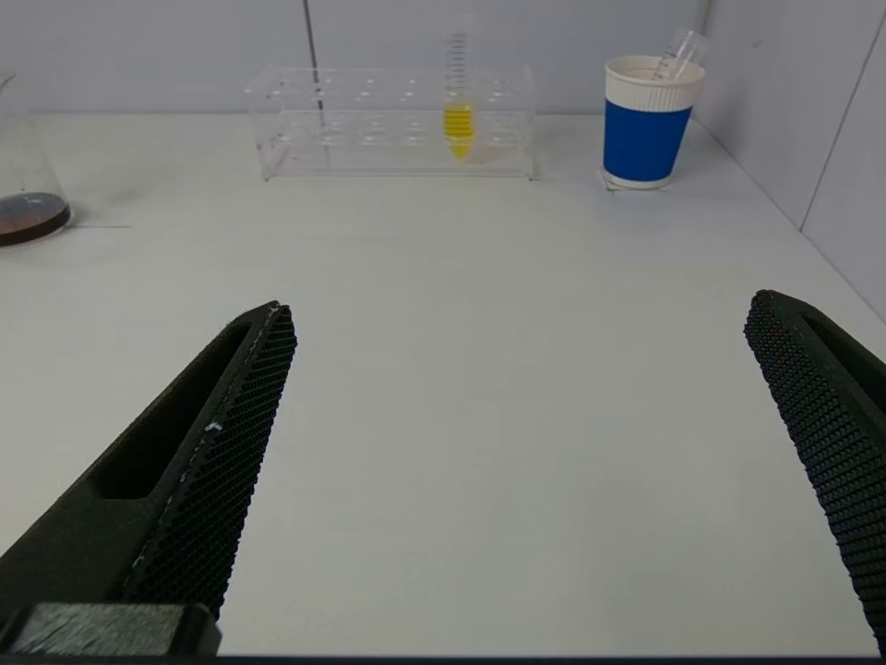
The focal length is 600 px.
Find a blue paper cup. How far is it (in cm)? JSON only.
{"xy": [648, 104], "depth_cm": 45.7}
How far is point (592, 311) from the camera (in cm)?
37.1
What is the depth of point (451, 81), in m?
0.62
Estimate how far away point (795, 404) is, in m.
0.11
